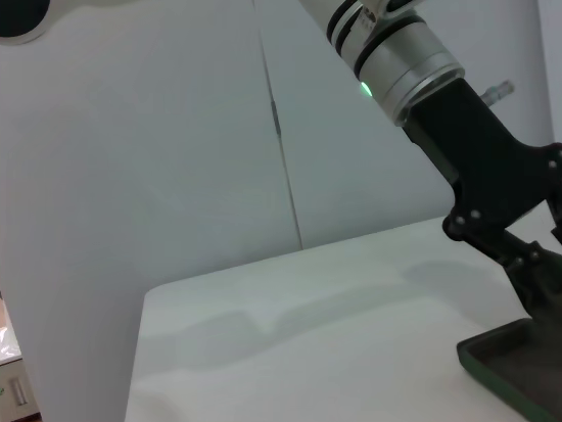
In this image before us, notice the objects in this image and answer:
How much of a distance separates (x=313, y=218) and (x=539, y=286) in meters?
0.462

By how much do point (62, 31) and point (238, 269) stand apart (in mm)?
376

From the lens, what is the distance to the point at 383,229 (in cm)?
92.0

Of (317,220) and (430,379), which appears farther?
(317,220)

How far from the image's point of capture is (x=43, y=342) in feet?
2.817

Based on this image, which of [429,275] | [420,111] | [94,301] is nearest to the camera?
[420,111]

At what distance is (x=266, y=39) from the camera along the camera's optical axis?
0.816 m

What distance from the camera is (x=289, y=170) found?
86.7cm

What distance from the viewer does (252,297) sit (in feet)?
2.376

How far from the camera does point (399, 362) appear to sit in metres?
0.523

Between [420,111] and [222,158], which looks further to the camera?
[222,158]

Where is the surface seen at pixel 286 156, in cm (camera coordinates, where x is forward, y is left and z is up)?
(86.1, -0.8, 7.6)

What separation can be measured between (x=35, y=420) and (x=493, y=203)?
191.9 centimetres

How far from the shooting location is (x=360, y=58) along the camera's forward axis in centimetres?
47.3

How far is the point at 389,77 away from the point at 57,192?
1.708 feet

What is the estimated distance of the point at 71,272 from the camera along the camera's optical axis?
842 mm

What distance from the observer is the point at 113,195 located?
2.718ft

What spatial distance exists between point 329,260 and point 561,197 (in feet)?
1.294

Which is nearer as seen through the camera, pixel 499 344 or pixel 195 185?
pixel 499 344

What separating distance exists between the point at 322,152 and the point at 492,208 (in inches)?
17.40

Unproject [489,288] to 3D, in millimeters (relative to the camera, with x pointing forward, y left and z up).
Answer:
(641, -213, -79)

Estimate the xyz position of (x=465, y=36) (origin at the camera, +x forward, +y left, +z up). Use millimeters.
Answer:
(867, -255, 242)

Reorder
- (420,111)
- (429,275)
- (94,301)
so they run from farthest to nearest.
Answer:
1. (94,301)
2. (429,275)
3. (420,111)
